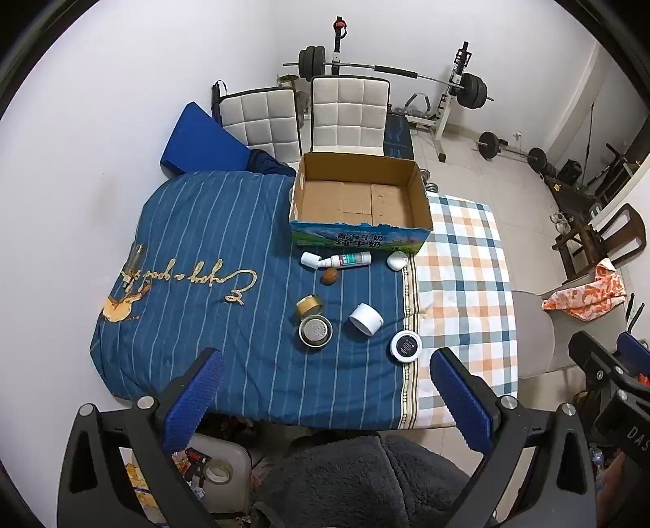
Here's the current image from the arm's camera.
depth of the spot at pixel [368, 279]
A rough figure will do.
approx. 0.53 m
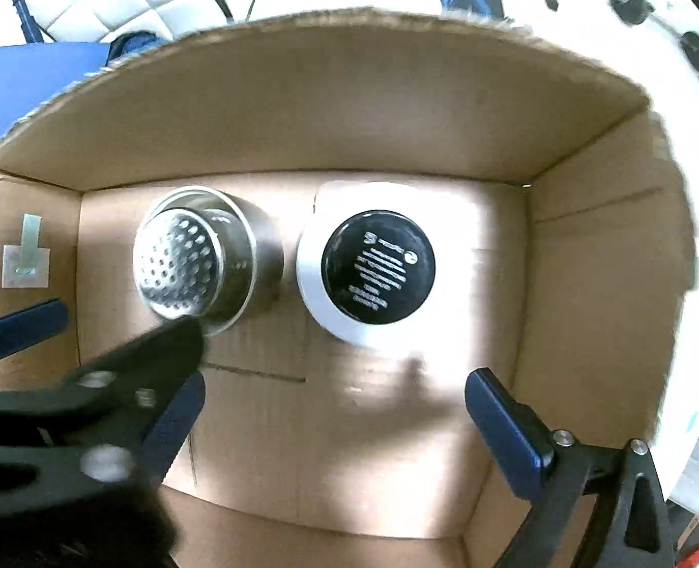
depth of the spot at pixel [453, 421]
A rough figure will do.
approx. 0.18 m
